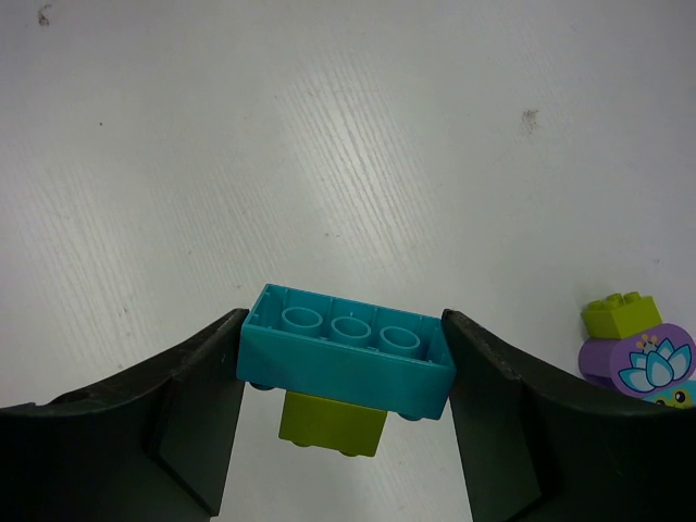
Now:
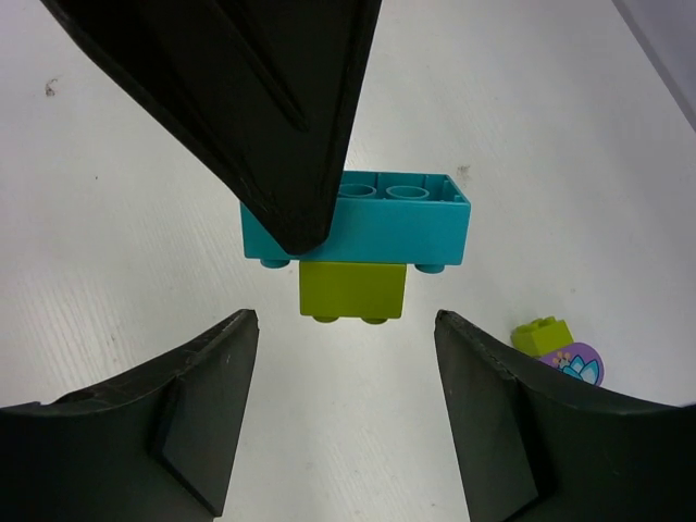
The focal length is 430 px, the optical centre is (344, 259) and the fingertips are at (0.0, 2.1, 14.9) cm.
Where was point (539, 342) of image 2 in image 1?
[620, 322]
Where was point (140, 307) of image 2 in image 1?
[155, 274]
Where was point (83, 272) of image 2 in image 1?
[89, 234]
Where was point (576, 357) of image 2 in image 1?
[665, 340]
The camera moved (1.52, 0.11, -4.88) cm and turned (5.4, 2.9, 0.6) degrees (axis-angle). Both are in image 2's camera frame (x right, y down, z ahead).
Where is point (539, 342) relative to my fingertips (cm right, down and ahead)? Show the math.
Same point in image 1: (620, 322)
Lens distortion: small
Without the rotation = (620, 322) rotated by (-5.4, -2.9, -0.6) degrees = (596, 359)
Shift in x = 596 - 539 = 57 px
Pixels from centre = 596 - 344 = 252 px
Depth = (focal length * move right - pixels from centre * move ahead) / shift = (430 * 1.52 - 252 * (-4.88)) / 57 = (653.6 - (-1229.76)) / 57 = 1883.36 / 57 = 33.0 cm
Right of the camera ≈ 15.2 cm
Down from the camera ≈ 6.4 cm
From the fingertips = (right, down, depth) - fingertips = (15.2, 6.4, 33.0) - (0.0, 2.1, 14.9) = (15.2, 4.3, 18.1) cm
Would closing now pinch that exact spot? no
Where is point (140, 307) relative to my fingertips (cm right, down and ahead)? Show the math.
Same point in image 1: (155, 274)
Lens distortion: small
Without the rotation = (155, 274) rotated by (-5.4, -2.9, -0.6) degrees = (127, 318)
Shift in x = 127 - 140 = -13 px
Pixels from centre = 127 - 344 = -217 px
Depth = (focal length * move right - pixels from centre * move ahead) / shift = (430 * 1.52 - (-217) * (-4.88)) / (-13) = (653.6 - 1058.96) / (-13) = -405.36 / (-13) = 31.2 cm
Right of the camera = (x - centre x) * depth / focal length = (140 - 344) * 31.2 / 430 = -14.8 cm
Down from the camera = (y - centre y) * depth / focal length = (307 - 259) * 31.2 / 430 = 3.5 cm
From the fingertips = (right, down, depth) - fingertips = (-14.8, 3.5, 31.2) - (0.0, 2.1, 14.9) = (-14.8, 1.4, 16.3) cm
Would closing now pinch that exact spot? no
